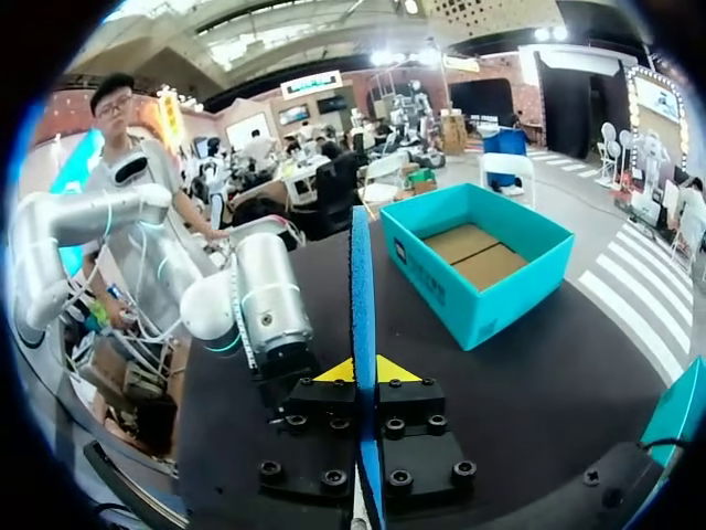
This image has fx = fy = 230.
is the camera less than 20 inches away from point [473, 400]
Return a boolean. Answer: True
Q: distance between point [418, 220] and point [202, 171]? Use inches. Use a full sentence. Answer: A straight line from point [418, 220] to point [202, 171] would be 111.4 inches long.
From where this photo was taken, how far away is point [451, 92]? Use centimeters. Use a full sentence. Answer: In this image, the depth of point [451, 92] is roughly 419.7 centimeters.
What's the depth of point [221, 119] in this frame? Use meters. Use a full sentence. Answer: From where the picture was taken, point [221, 119] is about 4.420 meters away.
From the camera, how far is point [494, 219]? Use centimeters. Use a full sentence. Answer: Point [494, 219] sits 55.9 centimeters from the camera.
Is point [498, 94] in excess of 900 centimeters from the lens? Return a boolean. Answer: False
